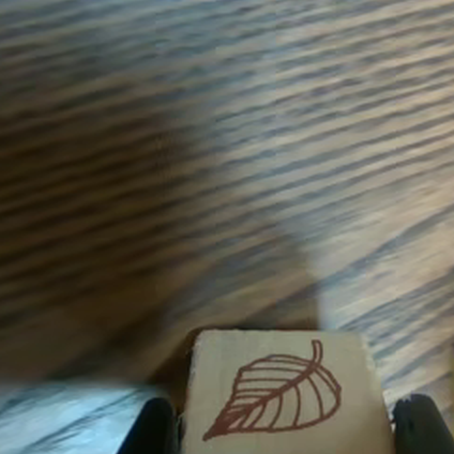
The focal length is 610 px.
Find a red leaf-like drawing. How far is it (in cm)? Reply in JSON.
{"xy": [286, 394], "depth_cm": 9.1}
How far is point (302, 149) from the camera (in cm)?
10.6
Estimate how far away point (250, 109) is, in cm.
10.1
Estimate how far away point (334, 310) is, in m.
0.117
